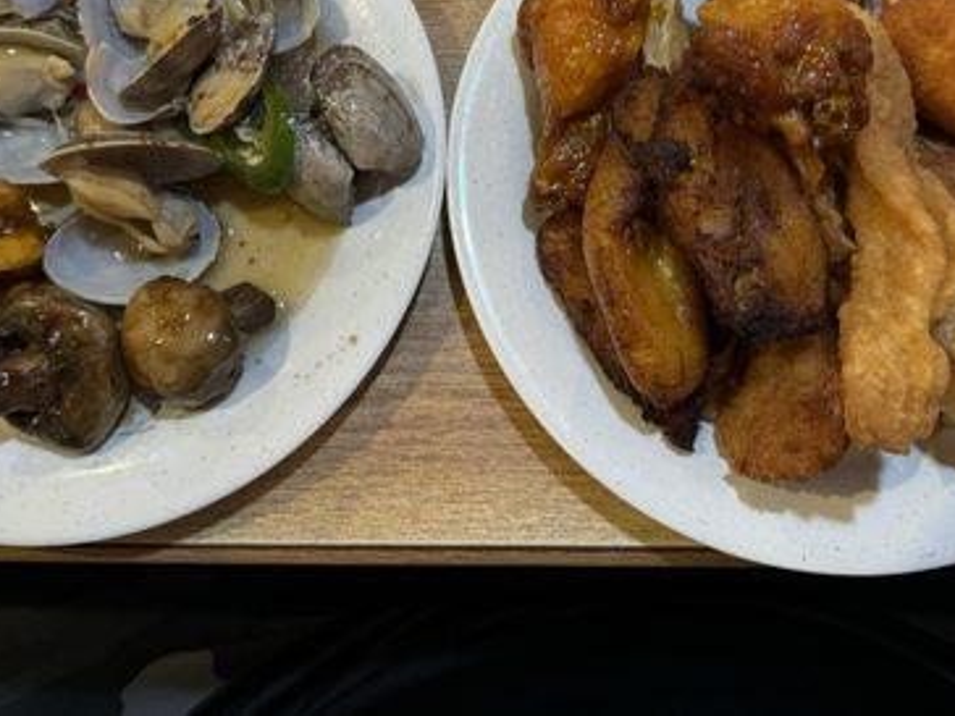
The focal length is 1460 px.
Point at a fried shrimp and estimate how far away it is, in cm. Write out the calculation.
Position in the image: (893, 271)
Edges: (877, 24), (893, 449)
Apparent size = √((893 − 877)² + (449 − 24)²) = 425 px
True size ≈ 12.2 cm
Distance from the camera = focal length × true size / apparent size = 1460 × 12.2 / 425 = 41.9 cm
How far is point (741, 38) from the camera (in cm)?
42.4
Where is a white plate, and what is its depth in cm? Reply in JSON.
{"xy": [861, 481], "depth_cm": 44.4}
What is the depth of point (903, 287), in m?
0.42
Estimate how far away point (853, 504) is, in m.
0.44
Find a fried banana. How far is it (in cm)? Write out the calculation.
Position in the image: (644, 284)
Edges: (604, 142), (678, 405)
Apparent size = √((678 − 604)² + (405 − 142)²) = 273 px
True size ≈ 8.0 cm
Distance from the camera = focal length × true size / apparent size = 1460 × 8.0 / 273 = 42.8 cm
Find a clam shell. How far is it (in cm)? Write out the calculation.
Position in the image: (121, 258)
Edges: (45, 266), (219, 247)
Apparent size = √((219 − 45)² + (266 − 247)²) = 175 px
True size ≈ 5.7 cm
Distance from the camera = focal length × true size / apparent size = 1460 × 5.7 / 175 = 47.6 cm
